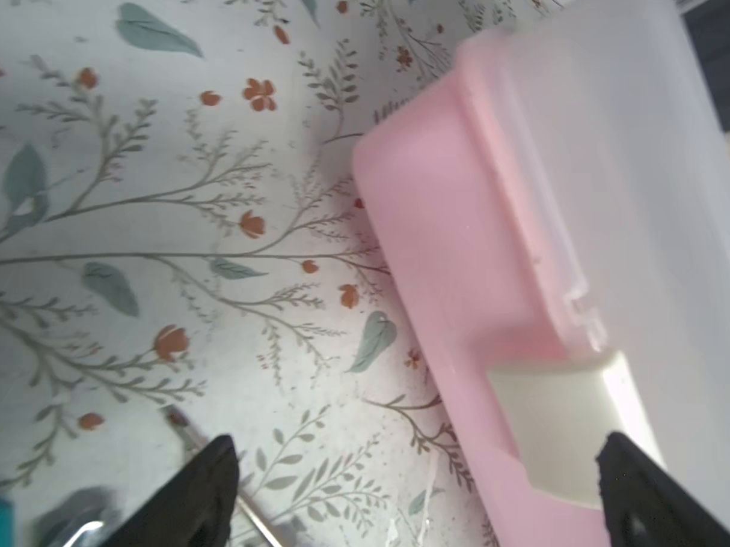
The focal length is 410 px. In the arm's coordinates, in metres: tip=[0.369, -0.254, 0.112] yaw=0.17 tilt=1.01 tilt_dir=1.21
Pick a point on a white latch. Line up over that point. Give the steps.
White latch: at (559, 414)
Going straight down, the gripper lands at: (263, 430)
Offset right in the picture: about 0.064 m
Offset up in the picture: about 0.007 m
Picture right, in the arm's axes = (cos(yaw), sin(yaw)) = (cos(0.17), sin(0.17)) = (0.986, 0.169)
Picture up, in the arm's axes = (-sin(yaw), cos(yaw)) = (-0.169, 0.986)
Move = offset right * picture right + offset up * picture up = 0.064 * (0.986, 0.169) + 0.007 * (-0.169, 0.986) = (0.062, 0.018) m
Target = tip + move = (0.369, -0.254) + (0.062, 0.018) = (0.431, -0.236) m
Length of the move = sqrt(0.062^2 + 0.018^2) = 0.065 m
Lined up already (within 0.02 m)? 0.065 >= 0.02, so no
